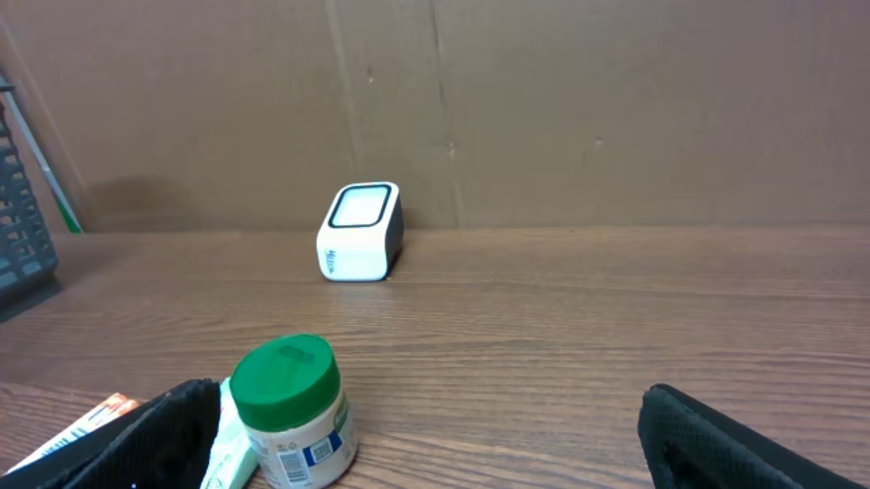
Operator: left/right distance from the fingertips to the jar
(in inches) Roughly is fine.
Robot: left 3 inches
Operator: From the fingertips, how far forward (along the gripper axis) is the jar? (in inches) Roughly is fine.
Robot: 5 inches
